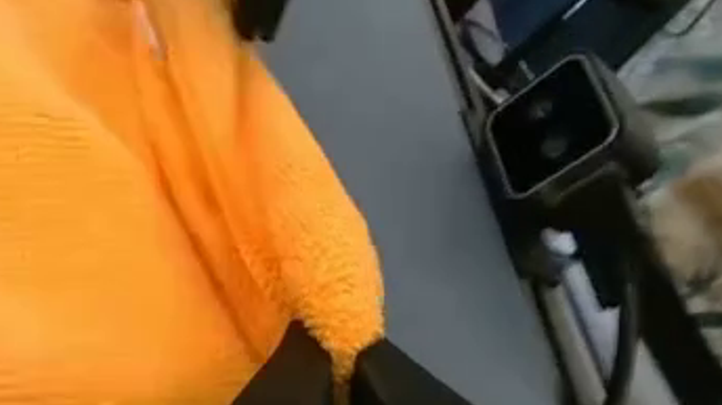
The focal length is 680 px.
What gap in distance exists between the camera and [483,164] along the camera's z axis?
10.93 inches

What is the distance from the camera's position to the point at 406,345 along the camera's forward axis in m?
0.186

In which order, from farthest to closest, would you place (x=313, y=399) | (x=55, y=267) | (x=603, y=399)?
(x=603, y=399), (x=55, y=267), (x=313, y=399)

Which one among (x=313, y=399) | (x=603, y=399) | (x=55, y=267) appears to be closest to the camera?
(x=313, y=399)

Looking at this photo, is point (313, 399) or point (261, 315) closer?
point (313, 399)

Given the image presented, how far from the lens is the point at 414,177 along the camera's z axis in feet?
0.804

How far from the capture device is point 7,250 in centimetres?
11.7

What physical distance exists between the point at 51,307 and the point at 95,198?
0.026 meters

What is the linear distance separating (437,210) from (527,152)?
4.5cm

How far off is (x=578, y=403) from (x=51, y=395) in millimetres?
174

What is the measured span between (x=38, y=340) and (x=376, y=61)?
0.199 metres

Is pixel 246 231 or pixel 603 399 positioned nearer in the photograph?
pixel 246 231

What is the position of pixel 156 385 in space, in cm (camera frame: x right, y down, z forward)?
(-3.5, 3.1, 11.1)

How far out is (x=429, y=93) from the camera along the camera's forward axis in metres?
0.294

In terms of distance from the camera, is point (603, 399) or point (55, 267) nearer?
point (55, 267)

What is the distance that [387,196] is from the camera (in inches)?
8.86

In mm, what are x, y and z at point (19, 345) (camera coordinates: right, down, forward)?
(-56, 23, 104)

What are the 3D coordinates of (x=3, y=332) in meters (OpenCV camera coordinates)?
(-0.059, 0.021, 0.105)

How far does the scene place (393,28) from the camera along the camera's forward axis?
1.019ft

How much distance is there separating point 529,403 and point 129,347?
0.441ft

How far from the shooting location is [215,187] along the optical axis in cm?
13.8

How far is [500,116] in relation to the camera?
27.3 centimetres
